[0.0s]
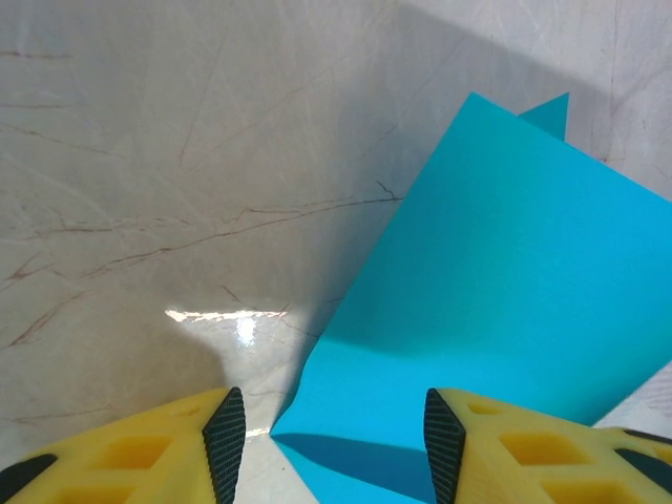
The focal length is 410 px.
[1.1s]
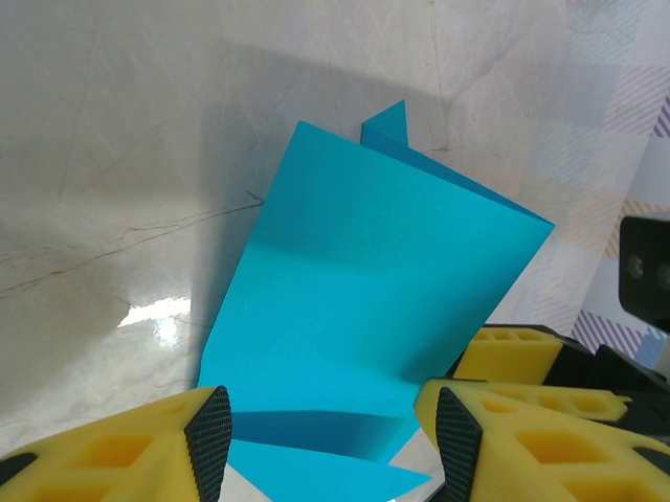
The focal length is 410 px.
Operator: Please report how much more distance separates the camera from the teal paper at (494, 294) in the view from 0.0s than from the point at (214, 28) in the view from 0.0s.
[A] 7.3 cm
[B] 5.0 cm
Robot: B
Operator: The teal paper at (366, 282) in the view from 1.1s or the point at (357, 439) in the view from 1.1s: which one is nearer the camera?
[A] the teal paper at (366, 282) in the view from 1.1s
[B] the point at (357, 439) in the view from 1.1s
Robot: A
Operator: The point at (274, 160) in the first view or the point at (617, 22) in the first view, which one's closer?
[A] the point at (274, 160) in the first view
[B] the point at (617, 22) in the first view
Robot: A
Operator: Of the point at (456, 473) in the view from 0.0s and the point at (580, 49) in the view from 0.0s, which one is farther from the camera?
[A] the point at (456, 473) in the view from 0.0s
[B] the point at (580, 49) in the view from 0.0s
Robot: B
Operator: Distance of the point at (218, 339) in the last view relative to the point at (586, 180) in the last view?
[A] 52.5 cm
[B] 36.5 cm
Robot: B
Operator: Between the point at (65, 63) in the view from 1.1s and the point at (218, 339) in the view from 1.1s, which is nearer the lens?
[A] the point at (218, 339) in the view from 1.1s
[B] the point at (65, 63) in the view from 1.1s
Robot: B
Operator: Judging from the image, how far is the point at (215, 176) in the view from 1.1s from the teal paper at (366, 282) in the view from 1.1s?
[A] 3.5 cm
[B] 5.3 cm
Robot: B
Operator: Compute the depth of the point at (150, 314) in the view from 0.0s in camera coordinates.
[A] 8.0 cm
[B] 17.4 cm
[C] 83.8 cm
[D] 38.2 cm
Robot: A
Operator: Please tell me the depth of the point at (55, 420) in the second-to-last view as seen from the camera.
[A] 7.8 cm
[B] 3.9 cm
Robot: A
